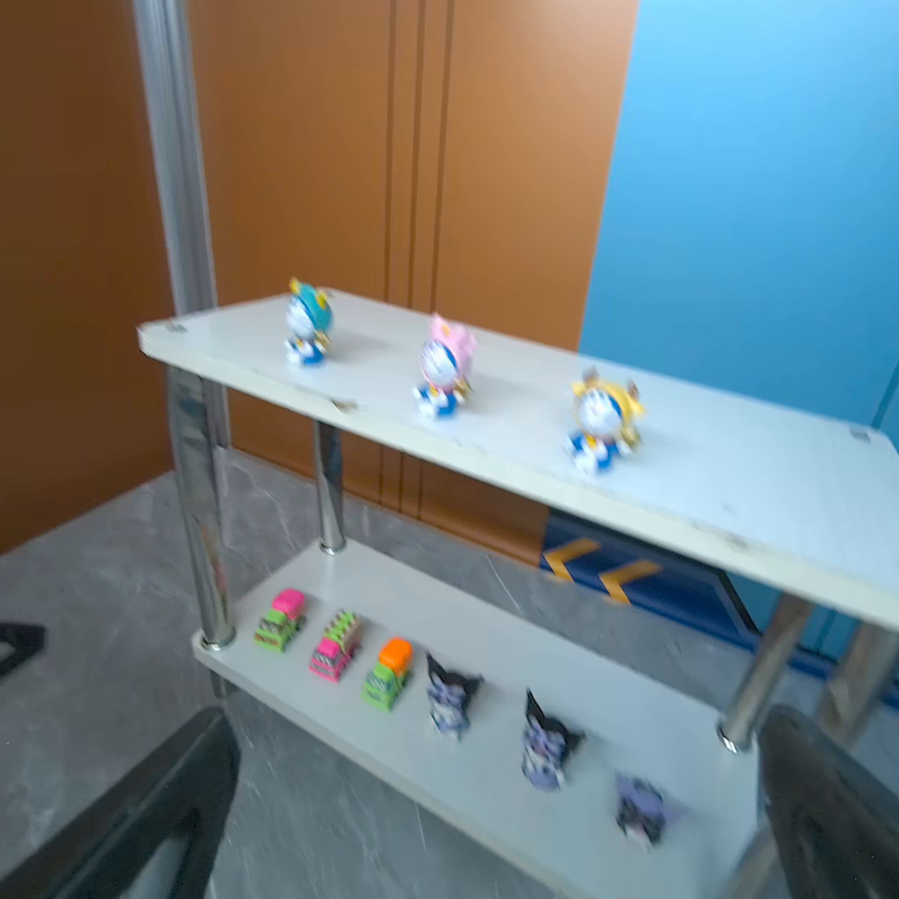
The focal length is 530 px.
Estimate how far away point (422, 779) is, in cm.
41.5
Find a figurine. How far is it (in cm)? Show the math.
Pixel: (605, 435)
Edge pixels: (602, 470), (609, 382)
Size in the image = √((609 - 602)² + (470 - 382)²) = 88 px
Actual size ≈ 4.3 cm
Distance from the camera = focal length · actual size / size in the image = 530 · 4.3 / 88 = 25.9 cm
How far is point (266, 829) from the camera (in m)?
0.432
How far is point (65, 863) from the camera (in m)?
0.063
